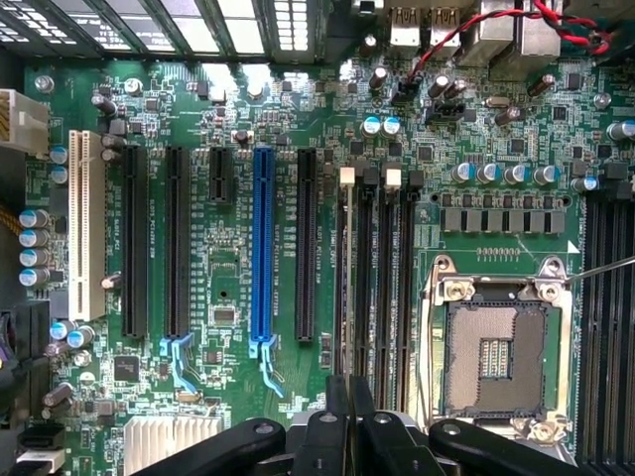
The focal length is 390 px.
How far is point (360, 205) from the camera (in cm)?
19.0
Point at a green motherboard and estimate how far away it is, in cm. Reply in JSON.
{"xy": [229, 150], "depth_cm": 18.5}
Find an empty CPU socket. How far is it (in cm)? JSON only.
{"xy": [496, 357], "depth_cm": 19.5}
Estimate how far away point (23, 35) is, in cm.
16.5
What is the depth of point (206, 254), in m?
0.19
